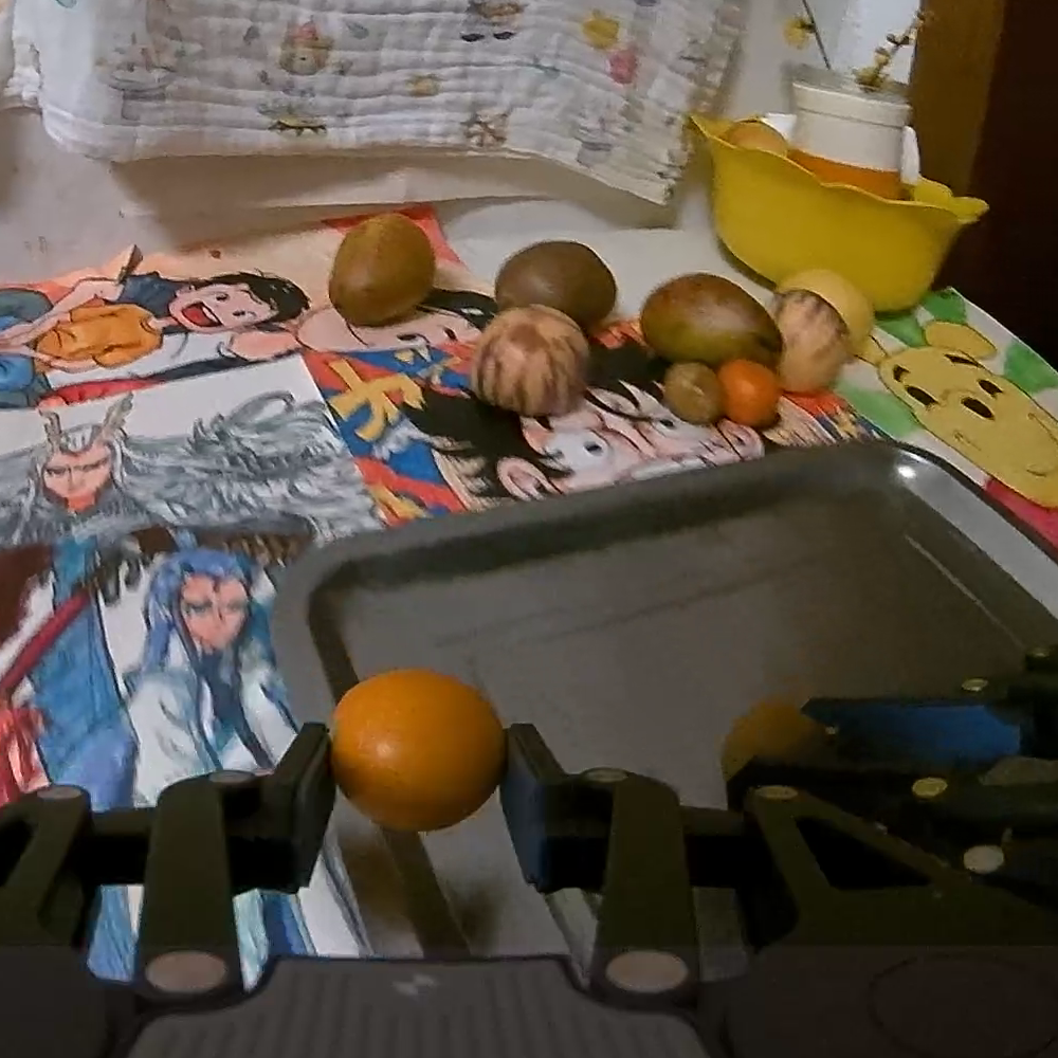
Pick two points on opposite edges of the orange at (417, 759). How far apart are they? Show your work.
Physical span ≈ 3.0 cm
Endpoints: (417, 670), (417, 831)
Span in the image = 831 - 670 = 161 px
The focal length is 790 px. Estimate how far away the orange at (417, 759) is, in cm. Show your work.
Distance = focal length * physical span / span in the image = 790 * 3.0 / 161 = 14.7 cm
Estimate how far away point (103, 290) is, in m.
0.425
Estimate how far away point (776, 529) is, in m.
0.283
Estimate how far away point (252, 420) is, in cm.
32.6
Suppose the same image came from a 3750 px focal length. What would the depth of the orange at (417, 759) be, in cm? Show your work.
Distance = focal length * physical span / span in the image = 3750 * 3.0 / 161 = 69.9 cm
